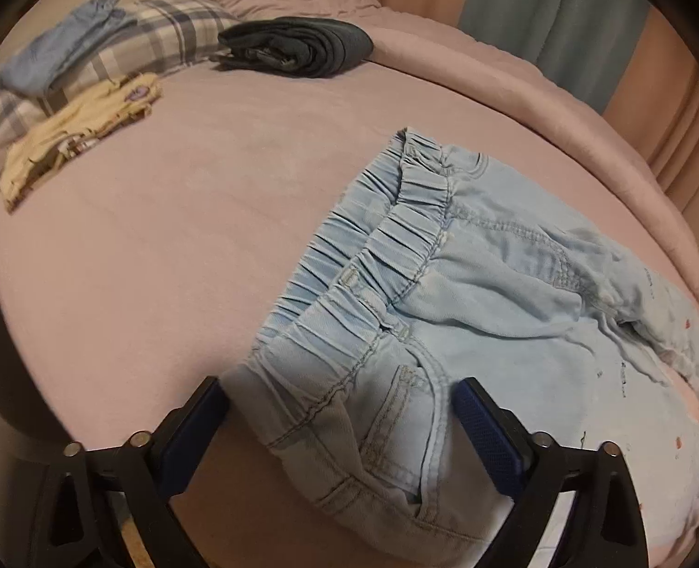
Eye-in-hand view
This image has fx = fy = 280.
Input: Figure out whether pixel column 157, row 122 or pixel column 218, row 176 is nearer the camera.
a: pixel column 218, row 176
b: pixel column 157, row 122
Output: a
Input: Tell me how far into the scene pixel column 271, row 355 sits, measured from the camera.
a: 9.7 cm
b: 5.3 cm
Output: a
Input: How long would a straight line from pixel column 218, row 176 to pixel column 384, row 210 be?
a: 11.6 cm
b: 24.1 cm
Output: a
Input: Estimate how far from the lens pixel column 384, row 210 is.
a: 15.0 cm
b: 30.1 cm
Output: a
